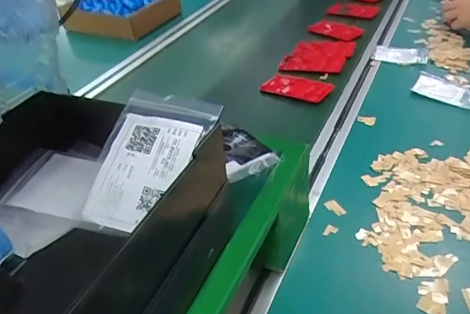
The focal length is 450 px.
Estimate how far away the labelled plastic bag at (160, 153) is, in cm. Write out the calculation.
Edges: (181, 97), (103, 227)
Actual size: about 10.3 cm
Size in the image = sqrt((181 - 103)^2 + (227 - 97)^2) = 152 px
Depth = focal length * actual size / size in the image = 450 * 10.3 / 152 = 30.5 cm
